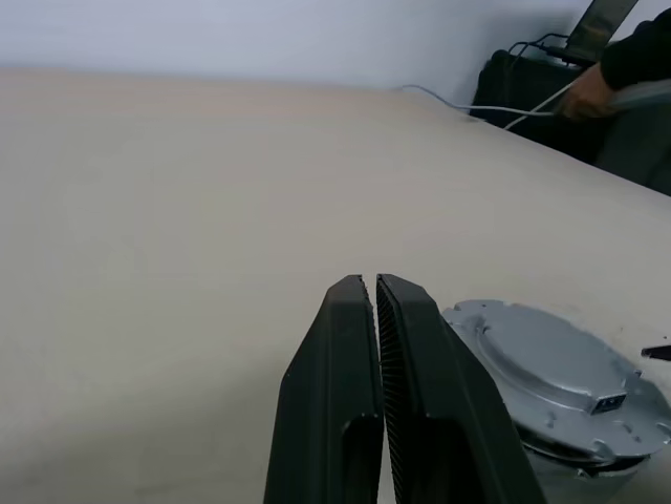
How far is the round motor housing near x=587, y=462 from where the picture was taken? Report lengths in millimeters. 131 millimeters
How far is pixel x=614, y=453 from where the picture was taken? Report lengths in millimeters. 131 millimeters
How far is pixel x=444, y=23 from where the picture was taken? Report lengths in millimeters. 814 millimeters
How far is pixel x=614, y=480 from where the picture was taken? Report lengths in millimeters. 139 millimeters
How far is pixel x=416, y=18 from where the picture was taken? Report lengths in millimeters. 791 millimeters
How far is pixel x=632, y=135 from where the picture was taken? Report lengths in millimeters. 807 millimeters
